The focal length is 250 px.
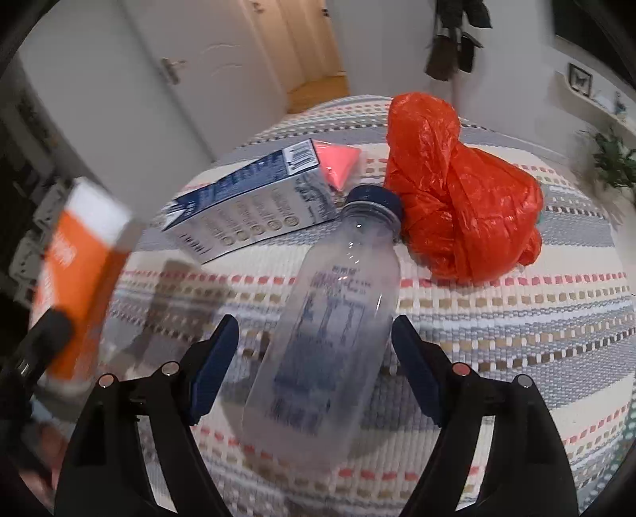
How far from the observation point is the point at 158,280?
21.8 cm

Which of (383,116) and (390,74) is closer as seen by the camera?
(383,116)

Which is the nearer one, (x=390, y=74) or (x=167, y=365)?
(x=167, y=365)

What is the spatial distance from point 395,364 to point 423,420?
41 mm

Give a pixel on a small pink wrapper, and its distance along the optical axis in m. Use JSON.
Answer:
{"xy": [338, 165], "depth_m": 0.204}

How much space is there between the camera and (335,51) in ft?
7.116

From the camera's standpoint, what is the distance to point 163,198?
4.067ft

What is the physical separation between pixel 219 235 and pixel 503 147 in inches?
11.81

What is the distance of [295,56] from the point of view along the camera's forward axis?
216.8cm

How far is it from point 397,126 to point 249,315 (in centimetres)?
16.8

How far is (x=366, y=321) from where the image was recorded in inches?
4.29

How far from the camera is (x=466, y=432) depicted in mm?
46

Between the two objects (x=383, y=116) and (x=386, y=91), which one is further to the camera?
(x=386, y=91)

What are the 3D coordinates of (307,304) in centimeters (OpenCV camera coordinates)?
(-0.4, 2.1, 11.4)

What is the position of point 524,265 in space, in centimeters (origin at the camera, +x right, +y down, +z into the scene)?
(14.3, 0.4, 12.4)

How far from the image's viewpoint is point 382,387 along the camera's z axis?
126mm

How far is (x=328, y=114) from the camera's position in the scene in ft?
0.964

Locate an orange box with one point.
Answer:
(80, 271)

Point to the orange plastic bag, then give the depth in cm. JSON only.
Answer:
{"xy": [461, 191], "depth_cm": 11.2}

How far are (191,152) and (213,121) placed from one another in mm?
259

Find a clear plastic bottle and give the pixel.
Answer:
[330, 338]
